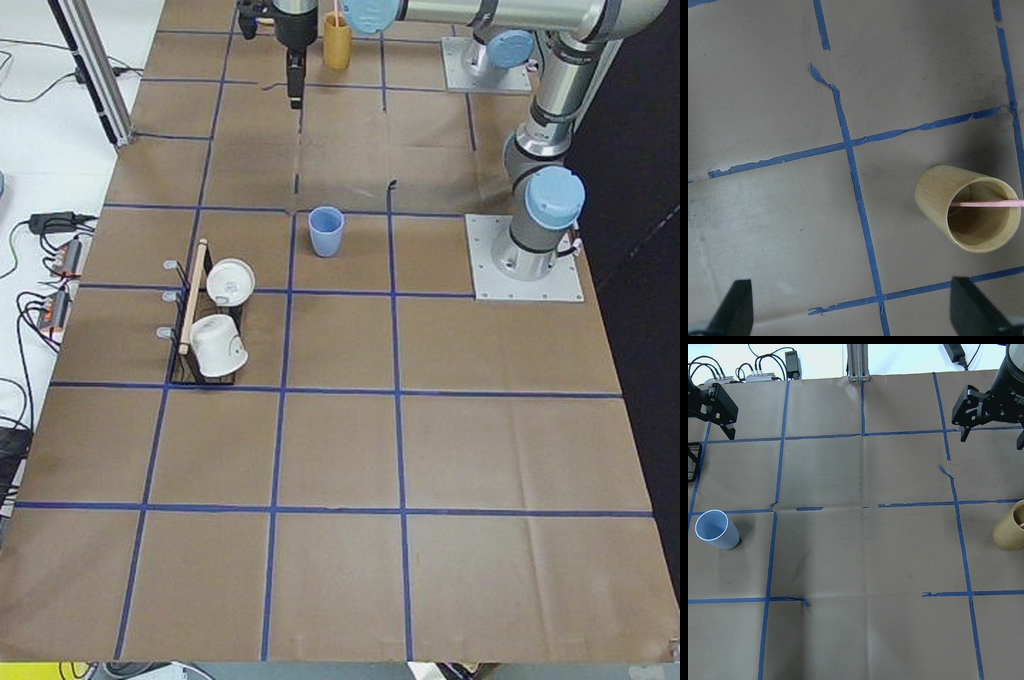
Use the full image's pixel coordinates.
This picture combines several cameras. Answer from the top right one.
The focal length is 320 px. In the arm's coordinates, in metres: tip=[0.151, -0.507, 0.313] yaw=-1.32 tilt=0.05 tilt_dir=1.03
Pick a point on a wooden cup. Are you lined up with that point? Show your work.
Wooden cup: at (967, 217)
Where the gripper would land: (841, 194)
Offset right in the image ≈ 0.169 m
Offset up in the image ≈ -0.027 m
Image right, in the arm's axes = (cos(yaw), sin(yaw)) = (cos(-1.32), sin(-1.32)) = (0.248, -0.969)
Image up, in the arm's axes = (-sin(yaw), cos(yaw)) = (0.969, 0.248)
Move = offset right * image right + offset up * image up = 0.169 * (0.248, -0.969) + (-0.027) * (0.969, 0.248) = (0.016, -0.170) m
Goal = tip + move = (0.151, -0.507) + (0.016, -0.170) = (0.167, -0.677) m
Distance to move = sqrt(0.016^2 + (-0.170)^2) = 0.171 m
Lined up (within 0.02 m)? 0.171 >= 0.02, so no
